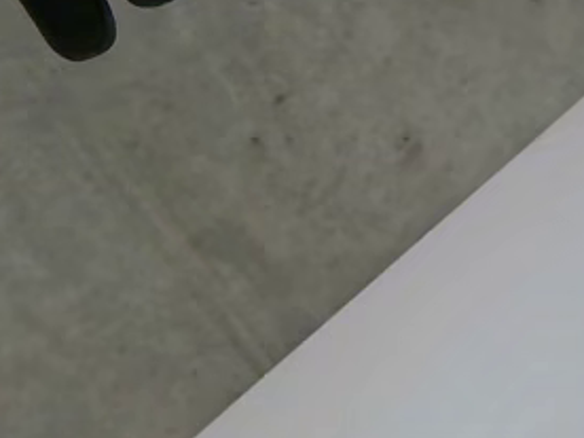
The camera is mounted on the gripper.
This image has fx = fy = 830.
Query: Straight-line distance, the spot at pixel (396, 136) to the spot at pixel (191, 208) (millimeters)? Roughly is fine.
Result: They're about 188 mm apart.
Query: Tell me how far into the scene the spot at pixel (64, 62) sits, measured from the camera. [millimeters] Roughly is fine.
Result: Around 610 mm.
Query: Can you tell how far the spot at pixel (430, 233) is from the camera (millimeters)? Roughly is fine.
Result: 711 mm or so.
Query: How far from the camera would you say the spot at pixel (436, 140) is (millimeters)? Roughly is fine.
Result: Roughly 724 mm.
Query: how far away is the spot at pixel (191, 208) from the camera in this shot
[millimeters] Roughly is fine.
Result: Roughly 644 mm from the viewpoint.
